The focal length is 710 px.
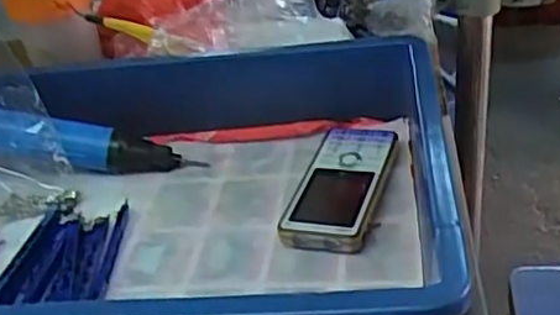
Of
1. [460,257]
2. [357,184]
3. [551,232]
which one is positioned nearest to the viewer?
[460,257]

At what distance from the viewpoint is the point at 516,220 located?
158.3cm

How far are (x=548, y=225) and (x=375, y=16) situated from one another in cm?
98.3

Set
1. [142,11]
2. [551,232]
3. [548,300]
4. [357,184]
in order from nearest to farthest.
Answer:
[357,184], [142,11], [548,300], [551,232]

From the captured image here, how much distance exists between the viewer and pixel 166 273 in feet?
1.508

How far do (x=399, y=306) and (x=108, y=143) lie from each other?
1.070ft

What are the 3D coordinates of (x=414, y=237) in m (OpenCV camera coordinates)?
(0.084, 0.050, 0.436)

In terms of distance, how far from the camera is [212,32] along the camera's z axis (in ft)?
2.066

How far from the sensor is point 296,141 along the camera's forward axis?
0.574m

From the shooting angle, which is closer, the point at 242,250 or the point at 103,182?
the point at 242,250

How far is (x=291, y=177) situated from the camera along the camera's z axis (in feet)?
1.745

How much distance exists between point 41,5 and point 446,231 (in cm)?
42.8

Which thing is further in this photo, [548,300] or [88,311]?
[548,300]

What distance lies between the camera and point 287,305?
12.43 inches

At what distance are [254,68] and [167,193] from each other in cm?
12.2

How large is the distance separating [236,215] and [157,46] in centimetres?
18.2

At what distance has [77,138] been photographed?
0.557m

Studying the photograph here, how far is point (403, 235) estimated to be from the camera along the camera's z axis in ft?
1.451

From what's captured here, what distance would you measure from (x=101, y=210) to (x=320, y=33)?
254mm

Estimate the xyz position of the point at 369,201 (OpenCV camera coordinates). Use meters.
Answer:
(0.061, 0.030, 0.480)

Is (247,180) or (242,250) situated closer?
(242,250)

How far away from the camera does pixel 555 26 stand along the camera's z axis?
8.758 ft

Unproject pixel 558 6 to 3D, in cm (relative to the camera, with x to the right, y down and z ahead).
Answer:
(104.9, -56.8, 264.0)
